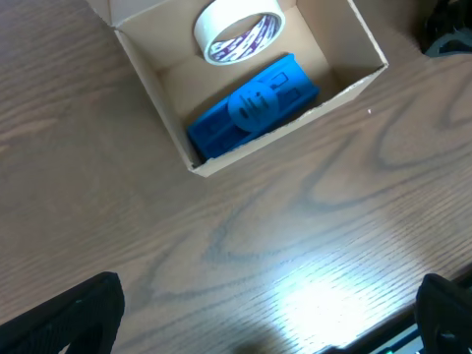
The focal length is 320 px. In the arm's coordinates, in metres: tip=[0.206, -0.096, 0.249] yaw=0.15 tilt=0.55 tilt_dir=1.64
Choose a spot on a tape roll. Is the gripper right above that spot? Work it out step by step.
Tape roll: at (265, 29)
Going straight down, the gripper lands at: (253, 230)
Offset right in the picture: about 0.009 m
Offset up in the picture: about 0.208 m
Picture right, in the arm's axes = (cos(yaw), sin(yaw)) = (cos(0.15), sin(0.15)) = (0.989, 0.149)
Picture up, in the arm's axes = (-sin(yaw), cos(yaw)) = (-0.149, 0.989)
Move = offset right * picture right + offset up * picture up = 0.009 * (0.989, 0.149) + 0.208 * (-0.149, 0.989) = (-0.022, 0.207) m
Target = tip + move = (0.206, -0.096) + (-0.022, 0.207) = (0.184, 0.111) m
Length of the move = sqrt((-0.022)^2 + 0.207^2) = 0.208 m
Lined up (within 0.02 m)? 0.208 >= 0.02, so no
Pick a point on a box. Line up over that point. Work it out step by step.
Box: at (326, 35)
Going straight down, the gripper lands at: (253, 230)
Offset right in the picture: about 0.077 m
Offset up in the picture: about 0.213 m
Picture right, in the arm's axes = (cos(yaw), sin(yaw)) = (cos(0.15), sin(0.15)) = (0.989, 0.149)
Picture up, in the arm's axes = (-sin(yaw), cos(yaw)) = (-0.149, 0.989)
Move = offset right * picture right + offset up * picture up = 0.077 * (0.989, 0.149) + 0.213 * (-0.149, 0.989) = (0.044, 0.222) m
Target = tip + move = (0.206, -0.096) + (0.044, 0.222) = (0.250, 0.126) m
Length of the move = sqrt(0.044^2 + 0.222^2) = 0.226 m
Lined up to begin with (within 0.02 m)? 0.226 >= 0.02, so no
